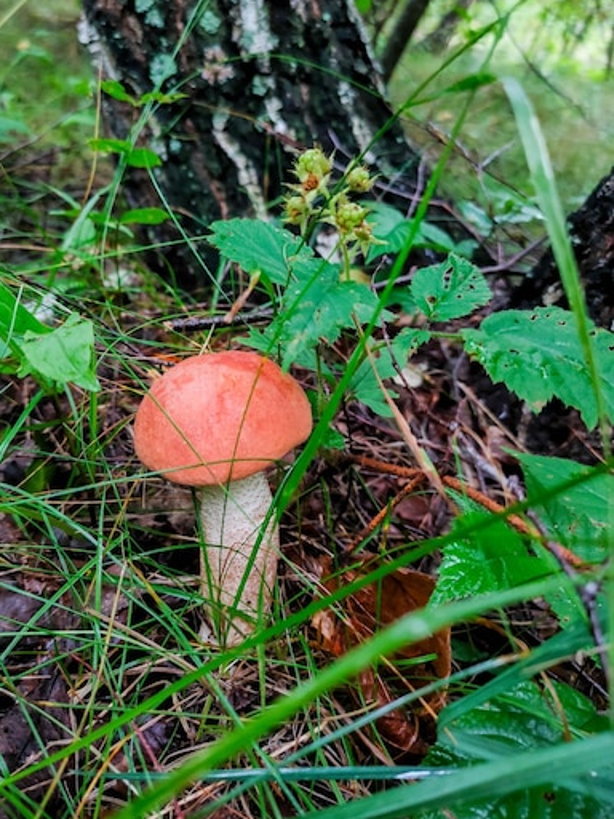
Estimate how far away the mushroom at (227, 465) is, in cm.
32.9
